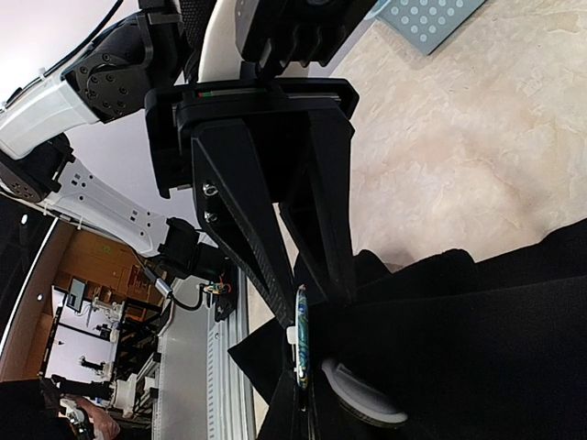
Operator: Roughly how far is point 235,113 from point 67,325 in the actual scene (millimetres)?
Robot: ~3823 millimetres
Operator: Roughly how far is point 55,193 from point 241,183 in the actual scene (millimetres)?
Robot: ~355 millimetres
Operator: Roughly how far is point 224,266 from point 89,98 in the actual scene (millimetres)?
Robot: ~386 millimetres
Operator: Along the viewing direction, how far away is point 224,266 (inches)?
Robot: It's roughly 20.7 inches from the lens.
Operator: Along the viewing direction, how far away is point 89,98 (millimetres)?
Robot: About 179 millimetres from the camera.
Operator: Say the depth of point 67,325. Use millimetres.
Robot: Looks like 2710 millimetres.
